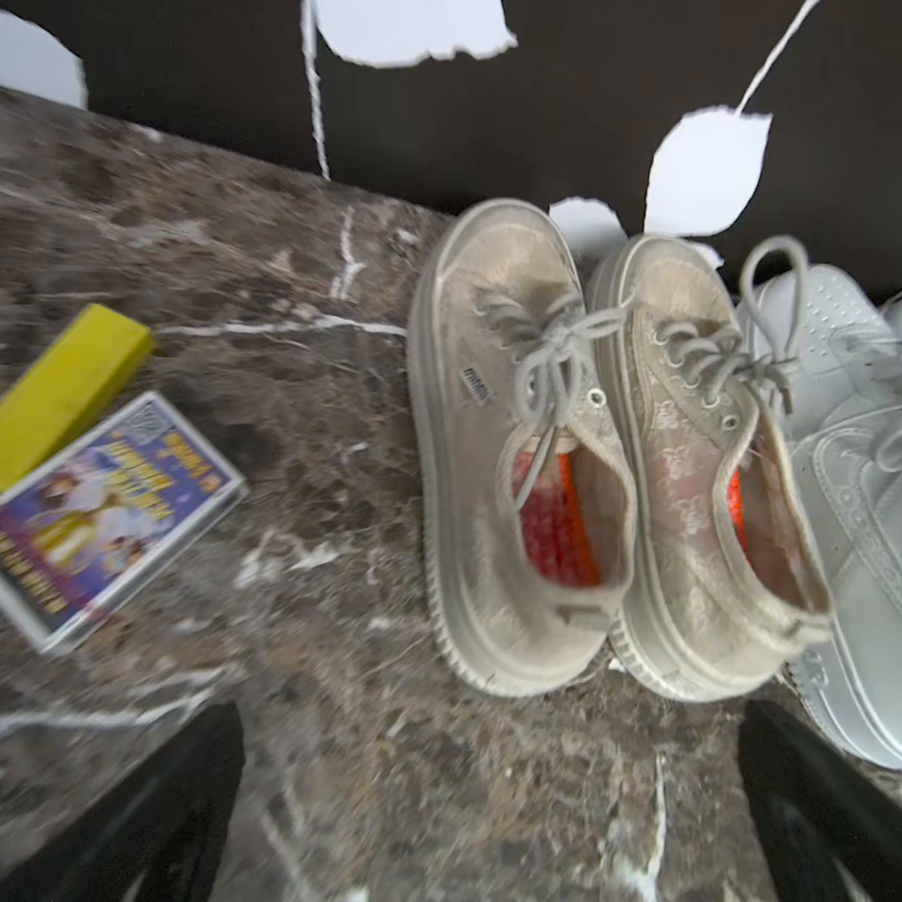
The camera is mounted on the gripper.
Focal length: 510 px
Prompt: Would pushing the beige shoe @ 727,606 to the left, as seen from the camera, move it toward the yellow block @ 55,402?
Response: yes

Prompt: Poking the beige shoe so it moves away from the image's vertical centre line: right or left side?
Response: left

